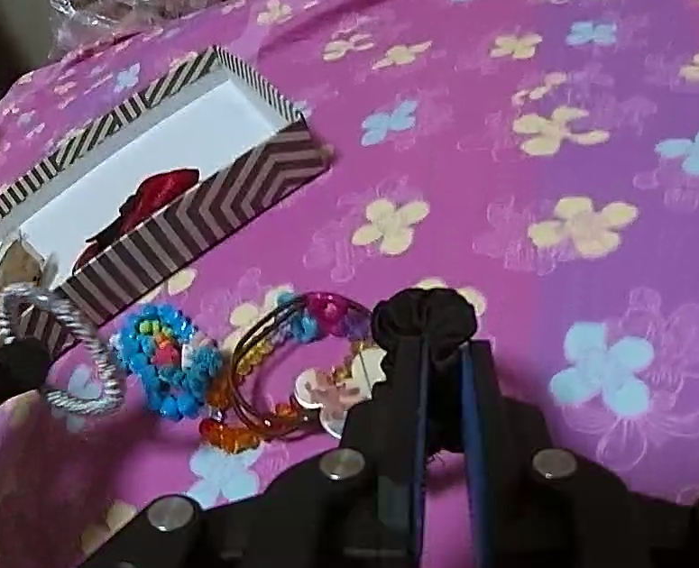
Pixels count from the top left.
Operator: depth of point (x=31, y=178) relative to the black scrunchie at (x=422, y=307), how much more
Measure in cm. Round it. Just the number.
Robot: 30
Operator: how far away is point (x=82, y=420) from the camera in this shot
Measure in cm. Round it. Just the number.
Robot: 26
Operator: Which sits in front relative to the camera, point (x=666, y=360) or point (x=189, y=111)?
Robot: point (x=666, y=360)
